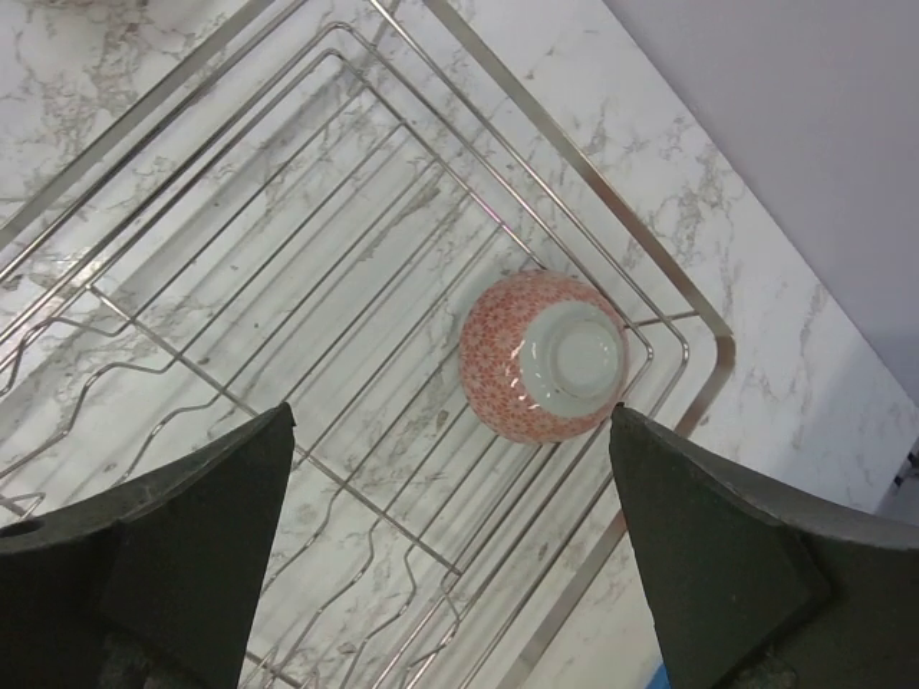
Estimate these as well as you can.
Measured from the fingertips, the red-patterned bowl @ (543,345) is 18.0 centimeters away.
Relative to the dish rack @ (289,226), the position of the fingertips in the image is lower.
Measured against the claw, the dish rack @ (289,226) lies left.
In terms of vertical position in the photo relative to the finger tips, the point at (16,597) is further down.
